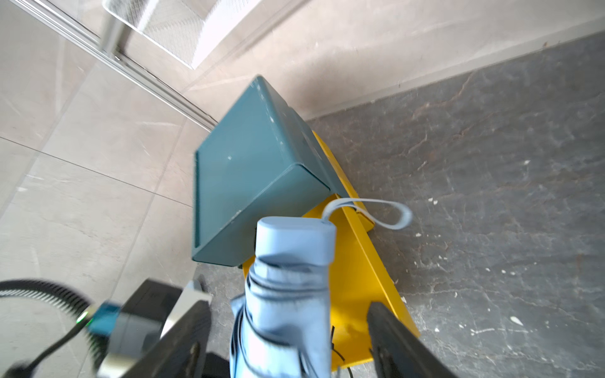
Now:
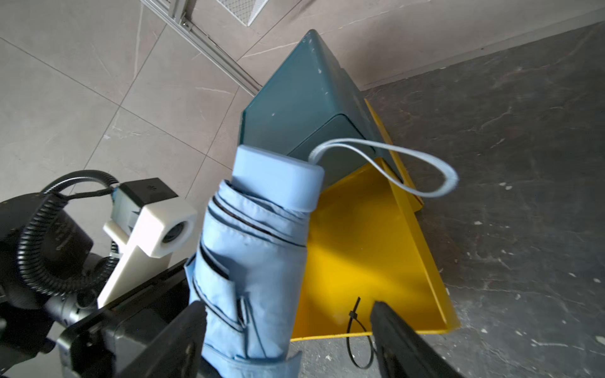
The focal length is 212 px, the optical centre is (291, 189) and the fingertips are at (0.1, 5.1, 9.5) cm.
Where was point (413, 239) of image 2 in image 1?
[368, 260]
